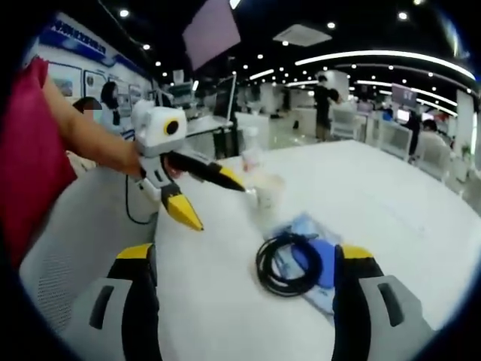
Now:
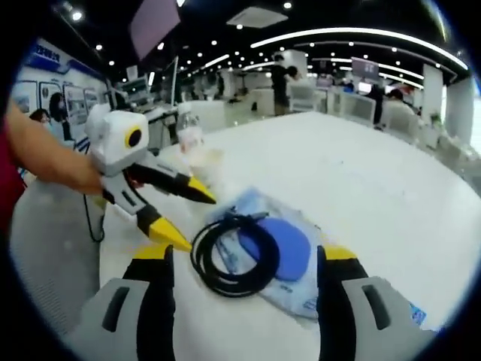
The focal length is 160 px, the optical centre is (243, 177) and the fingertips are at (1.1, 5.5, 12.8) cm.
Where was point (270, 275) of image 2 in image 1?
[313, 282]
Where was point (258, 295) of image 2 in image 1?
[302, 296]
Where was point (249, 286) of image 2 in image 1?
[296, 289]
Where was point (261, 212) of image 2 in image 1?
[312, 233]
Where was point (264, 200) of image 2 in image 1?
[312, 223]
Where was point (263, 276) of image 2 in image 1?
[308, 282]
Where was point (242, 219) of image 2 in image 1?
[296, 236]
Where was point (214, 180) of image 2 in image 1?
[275, 201]
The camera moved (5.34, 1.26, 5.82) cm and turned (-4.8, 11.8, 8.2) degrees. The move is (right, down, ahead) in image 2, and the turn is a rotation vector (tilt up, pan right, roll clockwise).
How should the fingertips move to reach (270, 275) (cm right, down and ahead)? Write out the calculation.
Same point in image 1: (313, 282)
Lens distortion: too large to triangulate
Depth ≈ 15.6 cm
Right of the camera ≈ 3.1 cm
Down from the camera ≈ 11.2 cm
Offset = (right, down, depth) - fingertips = (3.1, 11.2, 15.6) - (1.1, 5.5, 12.8) = (2.0, 5.7, 2.8) cm
Between the fingers? no
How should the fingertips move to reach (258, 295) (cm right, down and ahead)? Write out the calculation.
Same point in image 1: (302, 296)
Lens distortion: too large to triangulate
Depth ≈ 14.8 cm
Right of the camera ≈ 1.7 cm
Down from the camera ≈ 13.6 cm
Offset = (right, down, depth) - fingertips = (1.7, 13.6, 14.8) - (1.1, 5.5, 12.8) = (0.6, 8.1, 2.0) cm
Between the fingers? no
